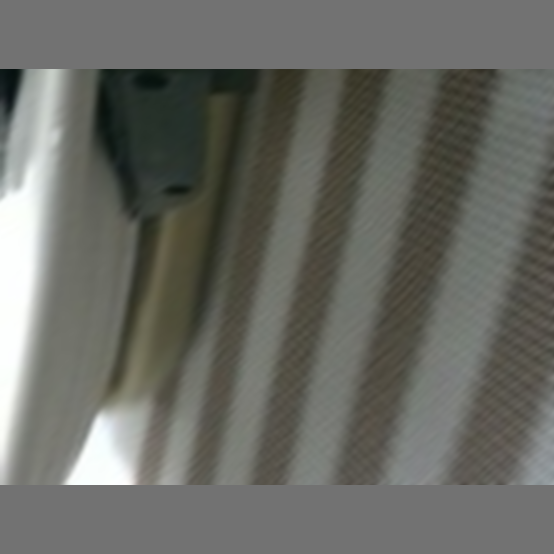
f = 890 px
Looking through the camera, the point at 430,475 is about 13.3 cm away.
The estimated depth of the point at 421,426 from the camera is 13.5 cm.
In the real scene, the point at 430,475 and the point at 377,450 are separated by 1.2 cm, point to point.
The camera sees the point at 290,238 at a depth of 16.3 cm.
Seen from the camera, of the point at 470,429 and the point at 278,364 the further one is the point at 278,364.
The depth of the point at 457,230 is 12.8 cm.
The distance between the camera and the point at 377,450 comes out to 14.3 cm.
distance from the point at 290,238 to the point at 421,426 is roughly 4.4 cm
